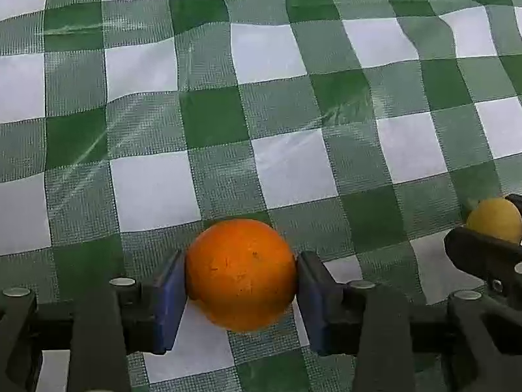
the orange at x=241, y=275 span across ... 35 millimeters
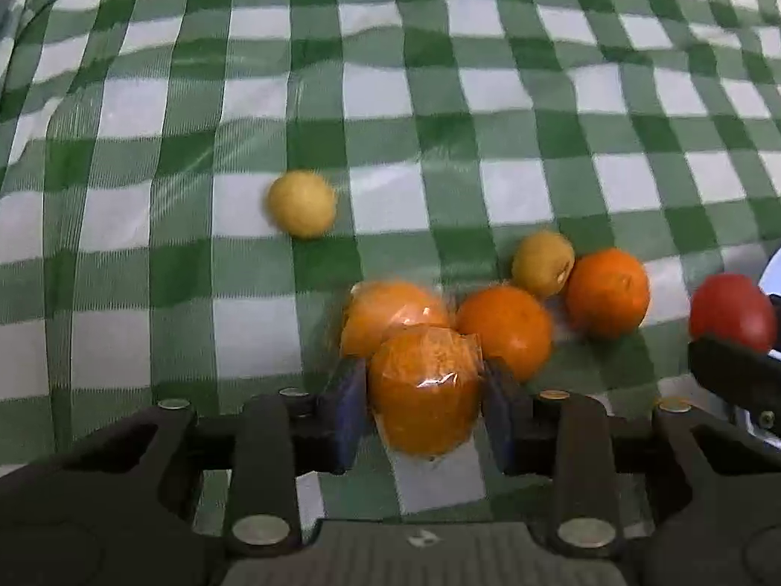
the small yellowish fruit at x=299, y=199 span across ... 28 millimeters
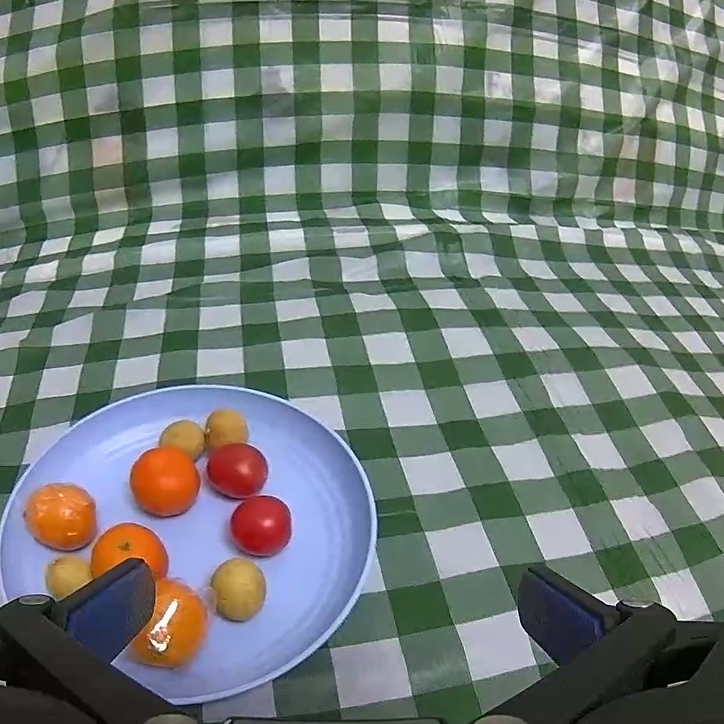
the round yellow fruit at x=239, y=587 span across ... 24 millimeters
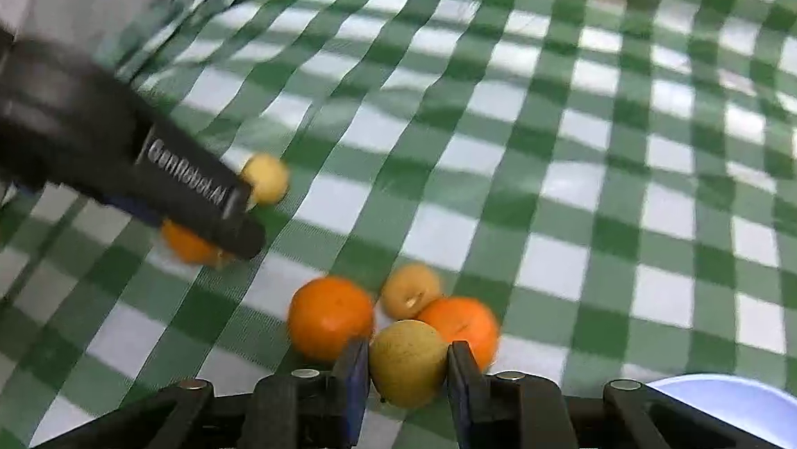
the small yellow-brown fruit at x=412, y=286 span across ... 29 millimeters
